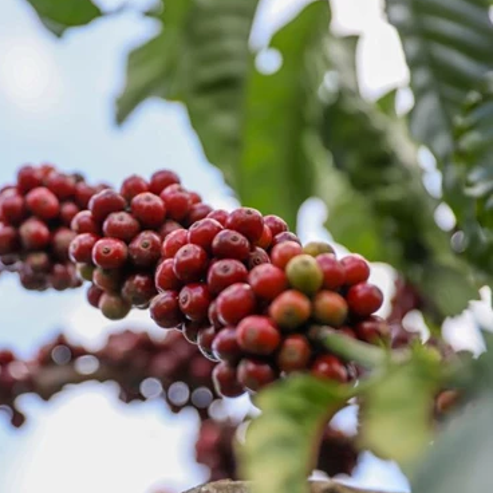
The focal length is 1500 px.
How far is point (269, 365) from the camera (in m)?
0.482
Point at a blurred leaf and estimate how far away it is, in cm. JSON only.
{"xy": [401, 407], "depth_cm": 41.4}
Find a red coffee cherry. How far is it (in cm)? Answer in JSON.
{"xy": [257, 335], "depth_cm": 47.2}
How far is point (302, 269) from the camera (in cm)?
48.0
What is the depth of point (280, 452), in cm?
43.0
